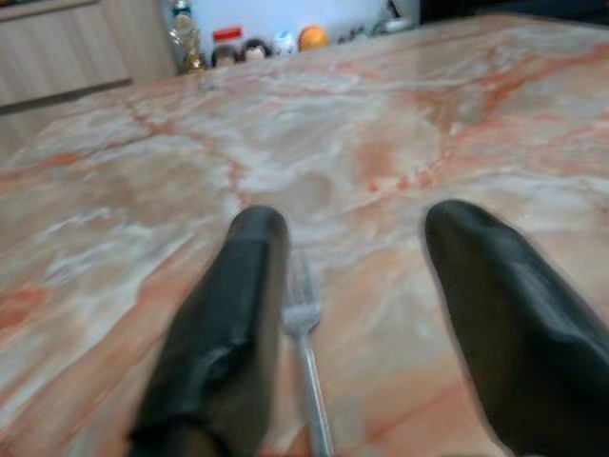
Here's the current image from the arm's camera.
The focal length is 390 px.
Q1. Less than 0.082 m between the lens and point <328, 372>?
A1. nope

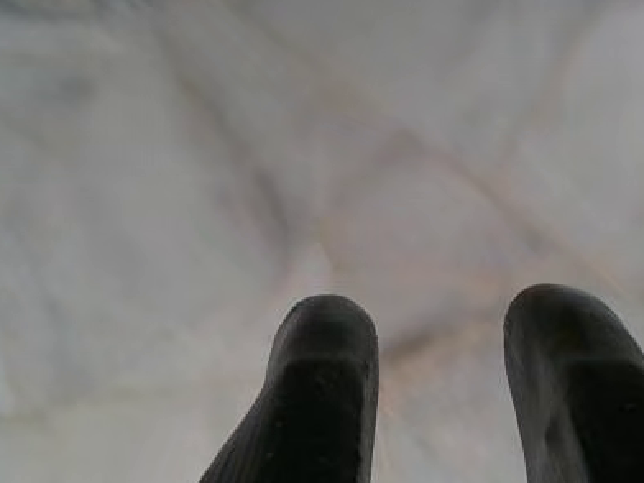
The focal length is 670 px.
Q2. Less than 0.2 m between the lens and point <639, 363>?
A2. yep

